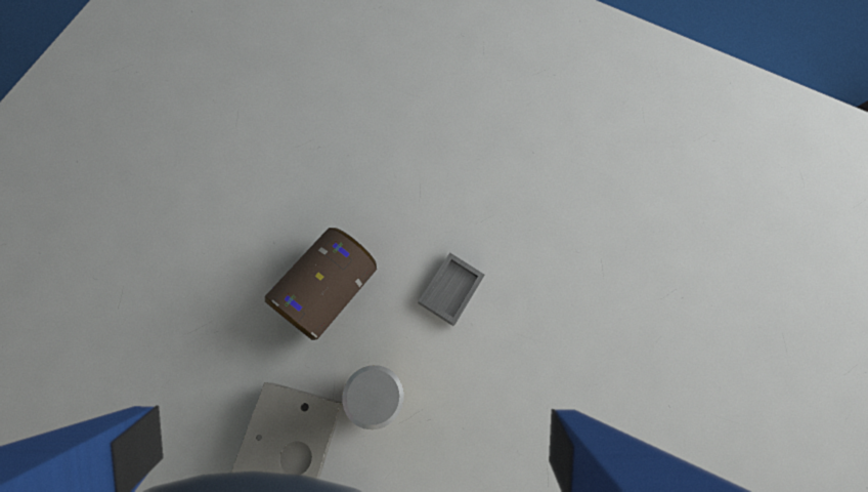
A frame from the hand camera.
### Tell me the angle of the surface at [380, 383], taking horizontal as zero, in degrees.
0°

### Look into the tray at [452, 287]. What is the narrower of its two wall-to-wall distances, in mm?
39 millimeters

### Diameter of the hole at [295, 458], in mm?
32 millimeters

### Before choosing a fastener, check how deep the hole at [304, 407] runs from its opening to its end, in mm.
10 millimeters

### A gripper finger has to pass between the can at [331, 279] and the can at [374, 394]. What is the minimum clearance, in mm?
59 millimeters

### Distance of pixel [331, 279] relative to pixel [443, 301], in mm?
146 millimeters

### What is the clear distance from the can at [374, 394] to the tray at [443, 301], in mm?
90 millimeters

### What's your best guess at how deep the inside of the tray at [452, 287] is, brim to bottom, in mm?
8 millimeters

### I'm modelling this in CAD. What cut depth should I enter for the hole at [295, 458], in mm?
6 millimeters

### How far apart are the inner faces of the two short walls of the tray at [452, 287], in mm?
61 millimeters

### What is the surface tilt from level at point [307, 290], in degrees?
3°

